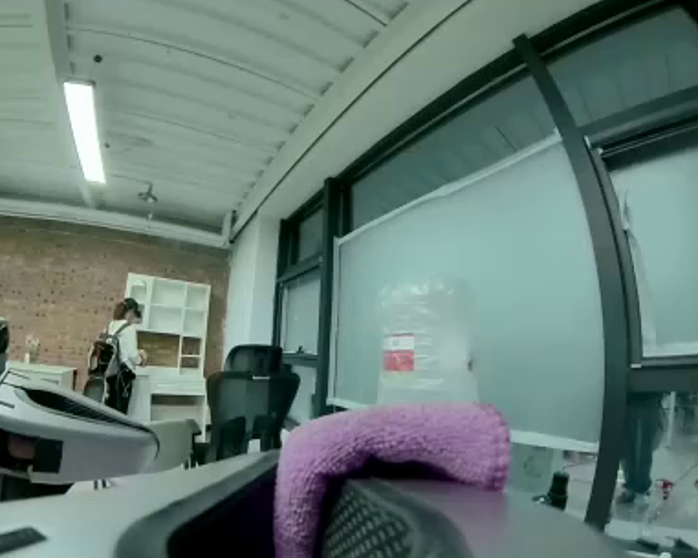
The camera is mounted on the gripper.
Measured from the camera, the closer of the spot at column 185, row 218 and the cloth near column 381, row 450 is the cloth near column 381, row 450.
The distance separating the spot at column 264, row 105 and the cloth near column 381, row 450 is roughly 2.36 metres.
From the viewpoint of this photo, the spot at column 264, row 105 is 1.88 metres away.
By my estimate, the spot at column 116, row 99 is 1.50 metres from the camera.
Seen from the camera, the spot at column 325, row 354 lies at a depth of 1.96 metres.
The spot at column 143, row 344 appears at a camera distance of 2.63 metres.
Straight-line distance, the spot at column 116, row 99 to the spot at column 143, row 344: 2.55 metres.
The spot at column 279, row 408 lies at roughly 1.39 metres from the camera.
